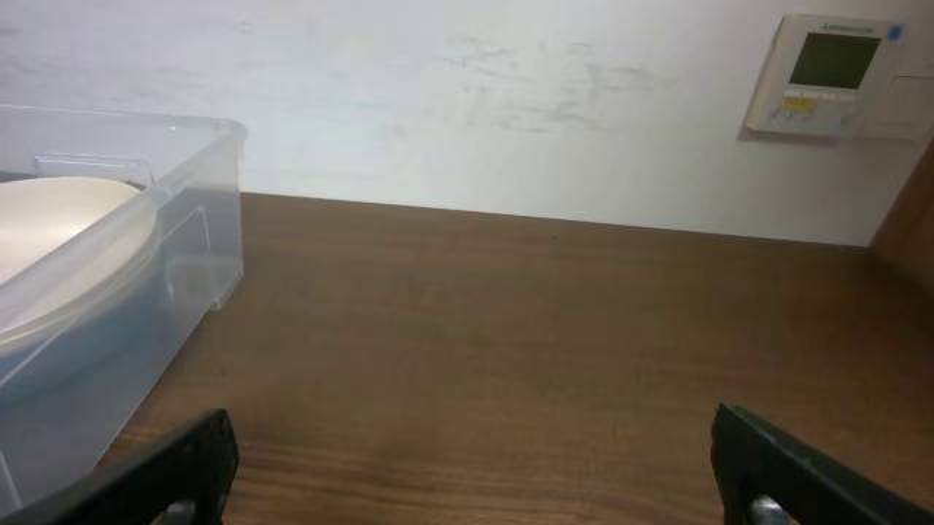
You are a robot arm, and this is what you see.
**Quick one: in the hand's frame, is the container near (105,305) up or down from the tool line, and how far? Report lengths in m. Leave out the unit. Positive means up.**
-0.057

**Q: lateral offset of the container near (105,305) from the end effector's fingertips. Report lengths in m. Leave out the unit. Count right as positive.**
-0.196

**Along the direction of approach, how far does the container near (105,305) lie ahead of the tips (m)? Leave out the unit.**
0.149

